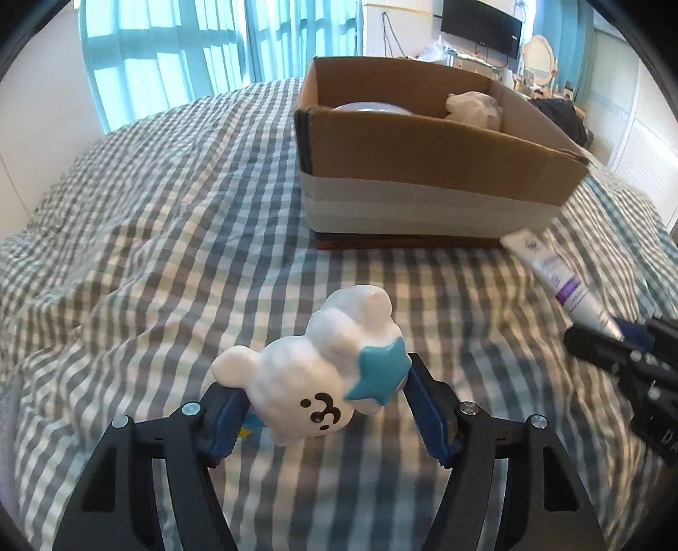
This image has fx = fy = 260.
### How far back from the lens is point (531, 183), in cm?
Roughly 12.6 centimeters

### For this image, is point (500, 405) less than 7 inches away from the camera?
Yes

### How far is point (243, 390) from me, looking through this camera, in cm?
Roughly 8.6 centimeters

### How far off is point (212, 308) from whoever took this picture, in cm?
Roughly 16.1 centimeters

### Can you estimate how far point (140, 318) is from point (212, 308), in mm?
Roughly 52 millimeters

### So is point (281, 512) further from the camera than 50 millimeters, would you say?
Yes

